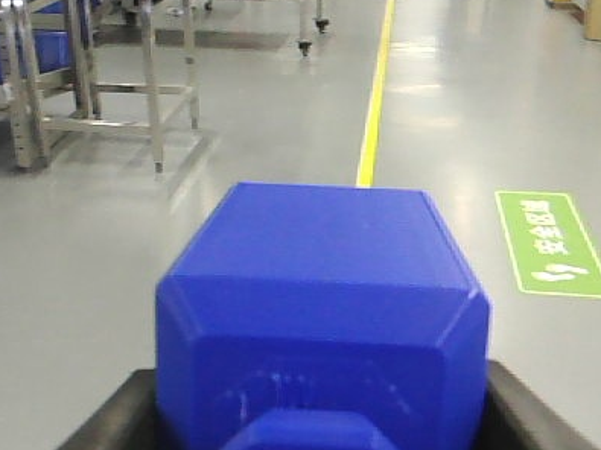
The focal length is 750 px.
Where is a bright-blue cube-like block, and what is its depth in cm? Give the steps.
Position in the image: (320, 333)
Edges: (156, 382), (486, 398)
Apparent span = √((486 - 156)² + (398 - 382)²) = 330 px
Physical span ≈ 4.8 cm
Distance from the camera = focal length × physical span / apparent span = 750 × 4.8 / 330 = 10.9 cm
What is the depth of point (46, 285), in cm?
216.6
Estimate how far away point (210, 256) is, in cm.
12.4
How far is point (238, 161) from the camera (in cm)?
308.0
